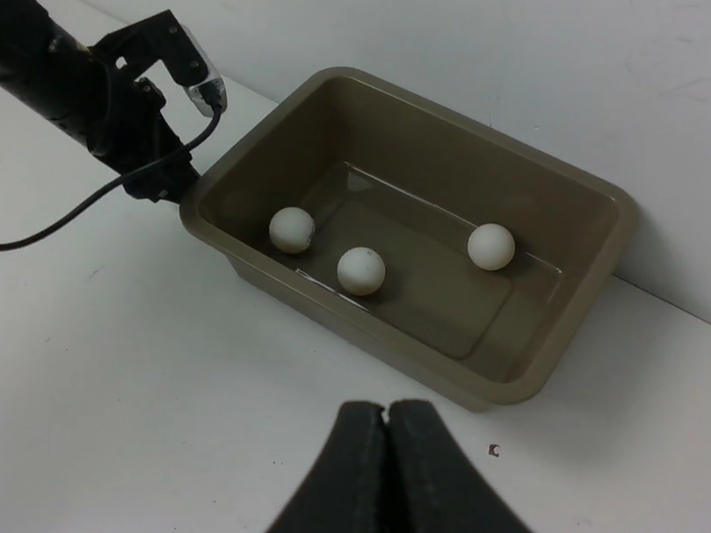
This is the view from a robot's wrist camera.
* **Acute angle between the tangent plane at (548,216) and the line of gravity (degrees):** 4°
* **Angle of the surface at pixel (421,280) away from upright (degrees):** 90°
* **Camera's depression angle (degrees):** 54°
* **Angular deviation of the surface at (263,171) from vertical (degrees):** 10°
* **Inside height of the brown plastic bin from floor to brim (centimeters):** 9.6 cm
